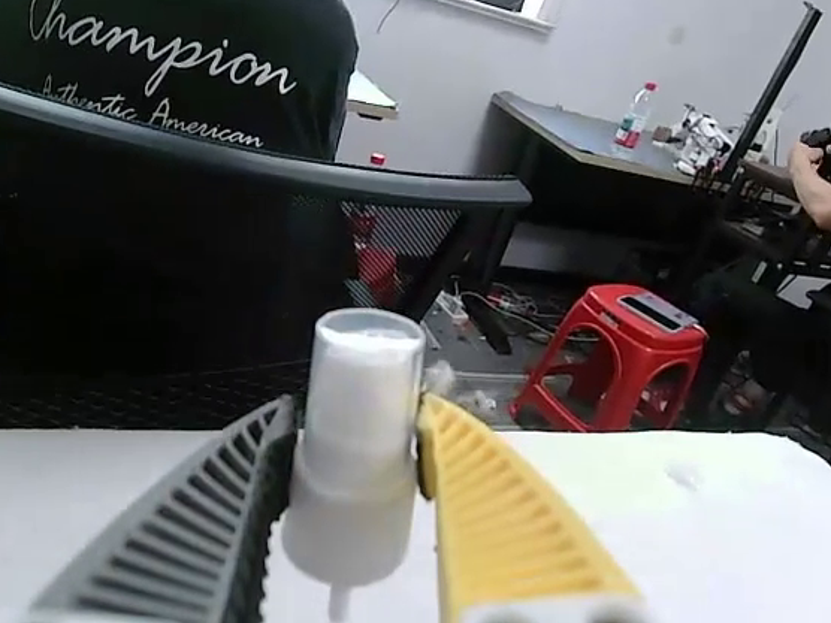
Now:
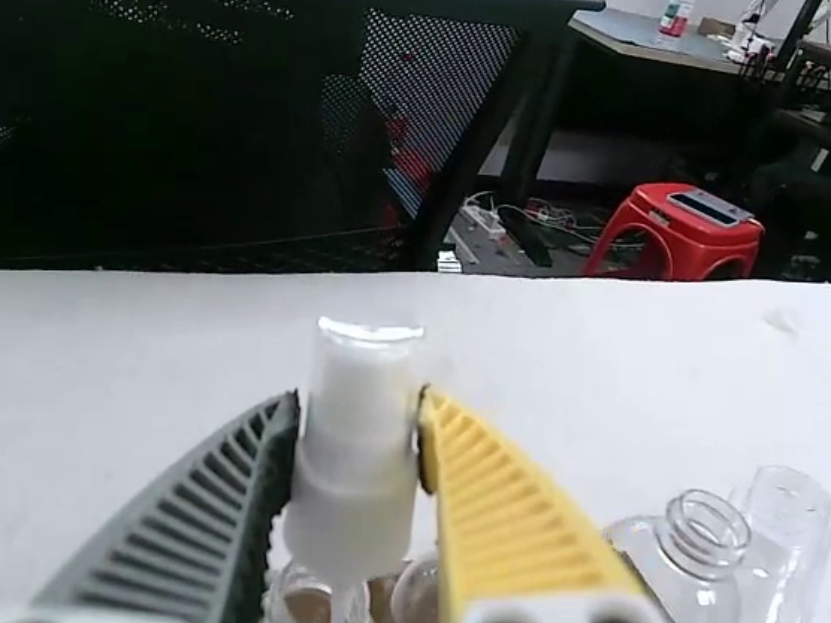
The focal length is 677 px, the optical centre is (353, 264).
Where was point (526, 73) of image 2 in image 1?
[465, 244]
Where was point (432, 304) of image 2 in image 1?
hidden
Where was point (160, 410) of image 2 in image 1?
hidden
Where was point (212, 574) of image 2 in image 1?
on the gripper
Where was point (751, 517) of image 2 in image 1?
out of view
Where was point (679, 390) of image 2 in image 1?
hidden
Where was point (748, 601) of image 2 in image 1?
out of view
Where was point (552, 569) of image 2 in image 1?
on the gripper
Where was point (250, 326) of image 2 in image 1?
hidden
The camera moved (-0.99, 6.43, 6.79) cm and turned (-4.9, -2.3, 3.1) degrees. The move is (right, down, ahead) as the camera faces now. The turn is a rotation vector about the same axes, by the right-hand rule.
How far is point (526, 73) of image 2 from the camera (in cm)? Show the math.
Same point in image 1: (465, 244)
Lens distortion: small
Corrected for the turn = (465, 244) rotated by (4.9, 2.3, -3.1) degrees = (491, 179)
Parallax in y = 179 - 73 = 106 px
Pixels from centre = 179 - 264 = -85 px
Depth = (focal length * move down - pixels from centre * move ahead) / parallax = (677 * 6.43 - (-85) * 6.79) / 106 = (4353.11 - (-577.15)) / 106 = 4930.26 / 106 = 46.5 cm
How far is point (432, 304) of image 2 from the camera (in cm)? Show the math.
Same point in image 1: hidden, so can't triangulate
Depth: about 35.0 cm
